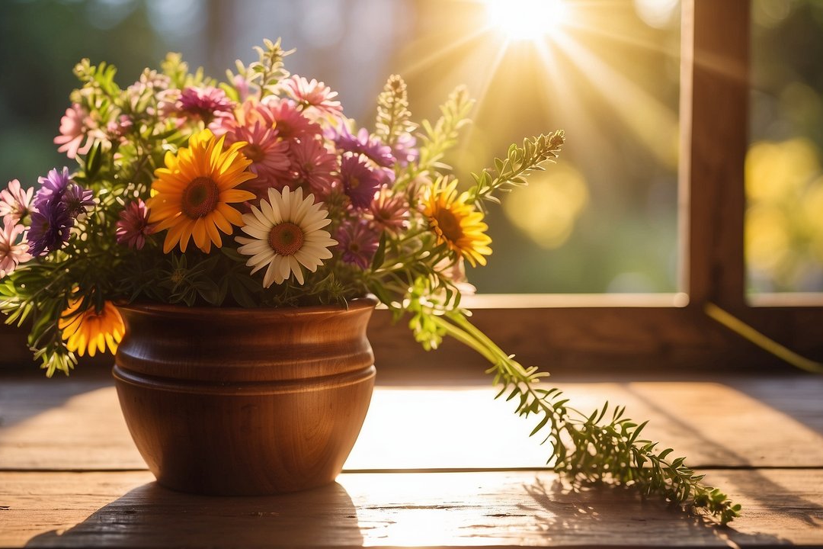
### Given 0.28 m, is the yellow flower at <199, 192> nearer the camera than that? Write 1 for yes and 0 for no.
0

### What's the camera's distance to the pot rim? A rough figure will do.
Roughly 0.57 m

### What's the 3D distance the yellow flower at <199, 192> to the terracotta-toned wooden bowl at <245, 393>? A rough figure will do.
Roughly 0.11 m

